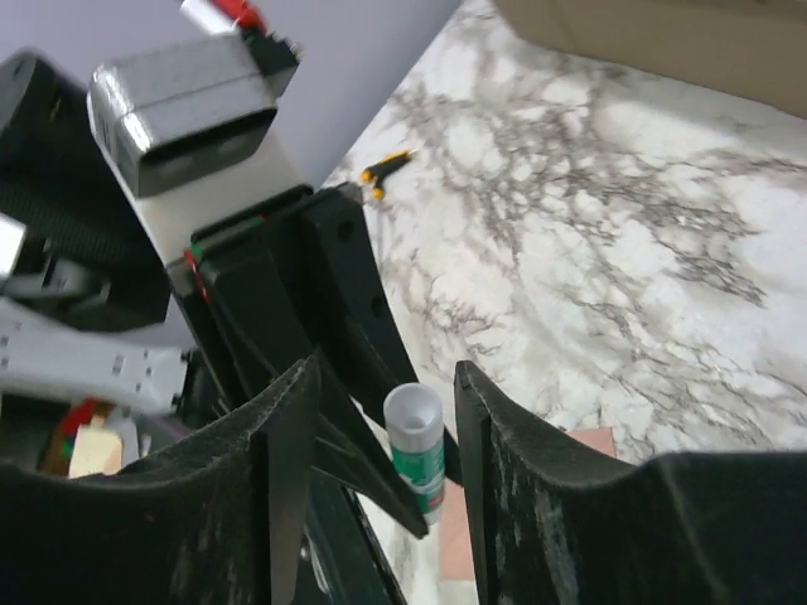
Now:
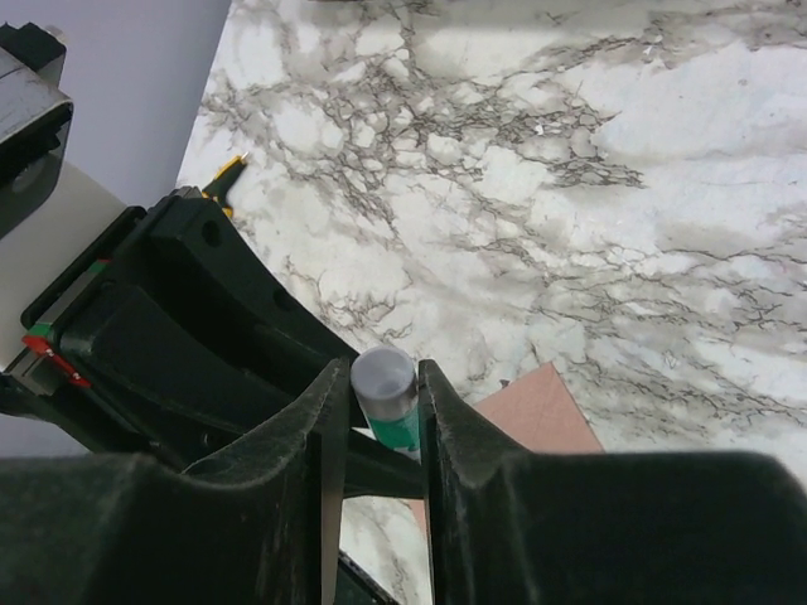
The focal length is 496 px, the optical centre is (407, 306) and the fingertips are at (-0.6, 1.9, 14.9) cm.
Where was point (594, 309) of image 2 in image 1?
[670, 398]
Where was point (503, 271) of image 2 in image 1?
[599, 333]
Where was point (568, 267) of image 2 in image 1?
[660, 352]
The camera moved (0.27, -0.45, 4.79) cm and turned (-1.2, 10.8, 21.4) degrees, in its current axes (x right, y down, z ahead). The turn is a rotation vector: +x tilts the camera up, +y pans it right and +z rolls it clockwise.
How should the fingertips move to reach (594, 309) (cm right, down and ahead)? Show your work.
Same point in image 1: (670, 398)
Lens distortion: small, but the point shifts too little to triangulate reliably
Depth by eye ≈ 34.5 cm
Right of the camera = (x - centre x) · depth / focal length = (594 - 407) · 34.5 / 496 = 13.0 cm
Down from the camera = (y - centre y) · depth / focal length = (309 - 306) · 34.5 / 496 = 0.2 cm
From the fingertips = (right, down, depth) - fingertips = (13.0, 0.2, 34.5) - (-0.6, 1.9, 14.9) = (13.6, -1.7, 19.6) cm
Would closing now pinch that exact spot? no
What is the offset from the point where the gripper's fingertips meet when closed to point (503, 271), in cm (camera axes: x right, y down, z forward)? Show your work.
Same point in image 1: (599, 333)
Lens distortion: small
Corrected for the turn = (599, 333) rotated by (1.2, -10.8, -21.4) degrees = (495, 270)
Shift in x = 495 - 503 = -8 px, too small to triangulate
Depth by eye ≈ 38.4 cm
Right of the camera = (x - centre x) · depth / focal length = (503 - 407) · 38.4 / 496 = 7.4 cm
Down from the camera = (y - centre y) · depth / focal length = (271 - 306) · 38.4 / 496 = -2.7 cm
From the fingertips = (right, down, depth) - fingertips = (7.4, -2.7, 38.4) - (-0.6, 1.9, 14.9) = (8.0, -4.6, 23.5) cm
Would closing now pinch that exact spot? no
